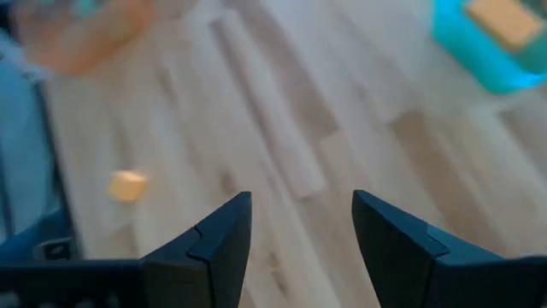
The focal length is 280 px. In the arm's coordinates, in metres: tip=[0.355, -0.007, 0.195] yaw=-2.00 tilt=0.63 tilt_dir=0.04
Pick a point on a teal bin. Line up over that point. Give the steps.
Teal bin: pixel (508, 73)
Going straight down, the gripper lands at: (349, 206)
Offset right in the picture ≈ 0.137 m
Offset up in the picture ≈ 0.105 m
Picture right, in the arm's axes = (cos(yaw), sin(yaw)) = (cos(-2.00), sin(-2.00)) = (-0.416, -0.909)
Picture up, in the arm's axes = (-sin(yaw), cos(yaw)) = (0.909, -0.416)
Move = offset right × picture right + offset up × picture up = 0.137 × (-0.416, -0.909) + 0.105 × (0.909, -0.416) = (0.038, -0.168) m
Target = tip + move = (0.355, -0.007) + (0.038, -0.168) = (0.393, -0.175) m
Distance to move = √(0.038² + (-0.168)²) = 0.172 m
Lined up to begin with (within 0.02 m)? 0.172 ≥ 0.02, so no
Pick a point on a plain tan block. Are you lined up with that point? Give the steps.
Plain tan block: pixel (128, 182)
Going straight down, the gripper lands at: (349, 206)
Offset right in the picture ≈ -0.280 m
Offset up in the picture ≈ 0.031 m
Picture right, in the arm's axes = (cos(yaw), sin(yaw)) = (cos(-2.00), sin(-2.00)) = (-0.416, -0.909)
Picture up, in the arm's axes = (-sin(yaw), cos(yaw)) = (0.909, -0.416)
Move = offset right × picture right + offset up × picture up = -0.280 × (-0.416, -0.909) + 0.031 × (0.909, -0.416) = (0.145, 0.242) m
Target = tip + move = (0.355, -0.007) + (0.145, 0.242) = (0.500, 0.235) m
Distance to move = √(0.145² + 0.242²) = 0.282 m
Lined up (within 0.02 m)? 0.282 ≥ 0.02, so no
